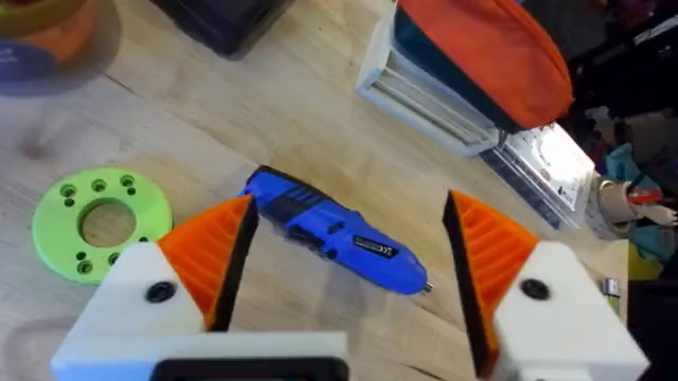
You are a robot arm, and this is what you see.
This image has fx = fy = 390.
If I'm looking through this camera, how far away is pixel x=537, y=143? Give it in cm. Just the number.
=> 53.9
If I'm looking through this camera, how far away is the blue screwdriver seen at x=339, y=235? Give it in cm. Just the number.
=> 35.1
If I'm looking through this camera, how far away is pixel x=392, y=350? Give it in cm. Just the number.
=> 39.0
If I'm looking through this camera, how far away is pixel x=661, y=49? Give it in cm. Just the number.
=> 194.1
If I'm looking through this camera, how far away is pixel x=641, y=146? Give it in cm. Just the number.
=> 187.2
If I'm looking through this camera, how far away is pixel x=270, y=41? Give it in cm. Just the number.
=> 42.0
